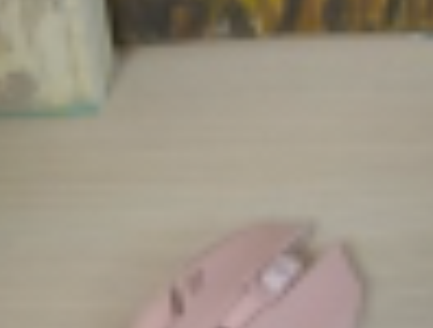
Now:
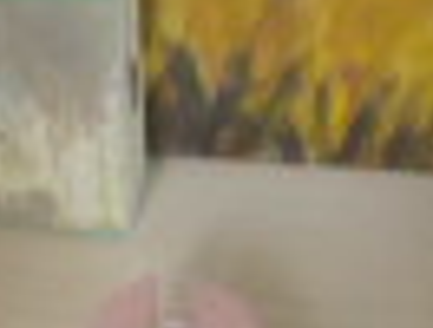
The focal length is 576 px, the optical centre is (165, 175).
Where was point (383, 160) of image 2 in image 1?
[325, 22]
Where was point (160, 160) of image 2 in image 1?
[126, 50]
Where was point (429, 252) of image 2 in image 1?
[380, 94]
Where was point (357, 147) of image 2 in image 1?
[298, 11]
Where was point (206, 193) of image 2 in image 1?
[168, 71]
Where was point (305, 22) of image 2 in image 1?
out of view
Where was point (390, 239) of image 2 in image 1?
[340, 87]
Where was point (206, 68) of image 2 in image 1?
out of view
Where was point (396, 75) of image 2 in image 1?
out of view
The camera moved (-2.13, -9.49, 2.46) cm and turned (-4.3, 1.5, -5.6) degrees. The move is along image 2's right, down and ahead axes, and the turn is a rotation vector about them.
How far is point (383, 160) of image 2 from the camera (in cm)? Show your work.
Same point in image 1: (325, 22)
Lens distortion: too large to triangulate
Depth by eye ≈ 28.8 cm
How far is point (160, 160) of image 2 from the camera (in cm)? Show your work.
Same point in image 1: (126, 50)
Lens distortion: small
Corrected for the turn = (126, 50) rotated by (4.3, -1.5, 5.6) degrees = (125, 0)
Disparity in y = 0 - 160 = -160 px
Pixels from centre = 0 - 175 = -175 px
Depth = (focal length · move down - pixels from centre · move ahead) / disparity = (576 · (-9.49) - (-175) · 2.46) / (-160) = (-5466.24 - (-430.5)) / (-160) = -5035.74 / (-160) = 31.5 cm
